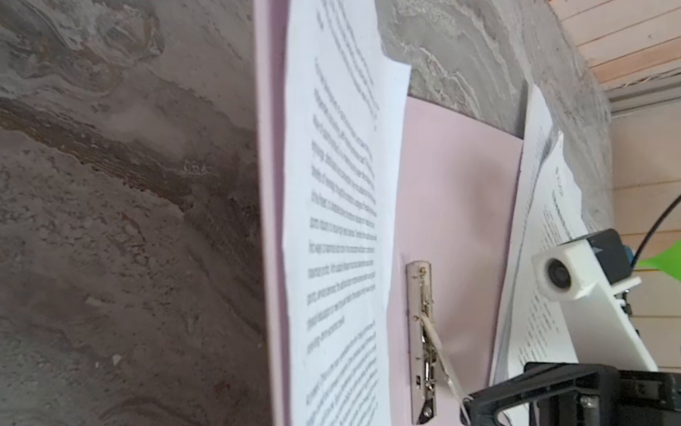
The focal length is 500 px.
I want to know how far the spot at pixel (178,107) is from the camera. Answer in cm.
21.1 cm

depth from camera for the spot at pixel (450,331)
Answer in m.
0.373 m

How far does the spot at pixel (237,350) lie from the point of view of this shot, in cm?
22.0 cm

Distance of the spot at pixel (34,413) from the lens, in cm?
15.1 cm

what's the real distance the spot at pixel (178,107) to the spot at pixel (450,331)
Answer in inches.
9.9 in

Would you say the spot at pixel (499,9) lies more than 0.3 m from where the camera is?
yes

